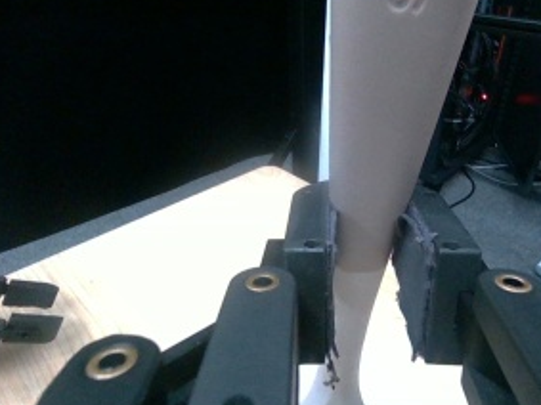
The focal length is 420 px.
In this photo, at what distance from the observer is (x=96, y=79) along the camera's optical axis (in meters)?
1.310

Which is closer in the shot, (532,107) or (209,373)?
(209,373)

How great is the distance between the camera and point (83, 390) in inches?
2.14

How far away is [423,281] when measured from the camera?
0.245 feet

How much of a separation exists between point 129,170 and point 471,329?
1522 mm

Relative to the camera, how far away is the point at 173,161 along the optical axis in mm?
1584

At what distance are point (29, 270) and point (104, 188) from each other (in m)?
0.987

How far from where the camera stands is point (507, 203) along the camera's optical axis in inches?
62.58

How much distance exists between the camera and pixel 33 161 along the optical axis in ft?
4.299

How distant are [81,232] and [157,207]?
0.254 meters

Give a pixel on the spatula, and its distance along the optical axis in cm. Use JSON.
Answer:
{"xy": [385, 115], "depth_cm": 6.9}

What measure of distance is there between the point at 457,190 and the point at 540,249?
17.16 inches

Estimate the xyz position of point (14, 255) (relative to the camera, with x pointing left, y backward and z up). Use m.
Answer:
(0.779, -1.377, -0.161)

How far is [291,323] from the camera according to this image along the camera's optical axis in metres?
0.061

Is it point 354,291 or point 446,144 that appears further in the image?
point 446,144

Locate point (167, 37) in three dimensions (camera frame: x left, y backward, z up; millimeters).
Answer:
(326, -1379, 532)

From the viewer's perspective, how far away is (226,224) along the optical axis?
1.929 feet

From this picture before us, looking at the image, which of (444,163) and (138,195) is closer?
(138,195)
